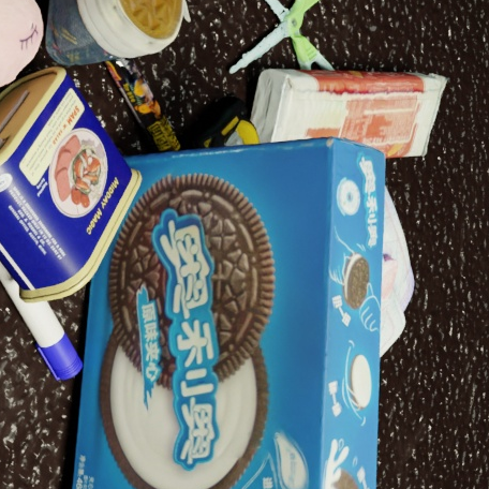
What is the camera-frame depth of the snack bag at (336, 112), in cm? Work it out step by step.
Edge pixels: (252, 107), (435, 117)
True size across the line of sight ≈ 15.6 cm
Size in pixels = √((435 - 252)² + (117 - 107)²) = 183 px
Focal length ≈ 980 px
Depth = focal length × true size / size in pixels = 980 × 15.6 / 183 = 83.5 cm
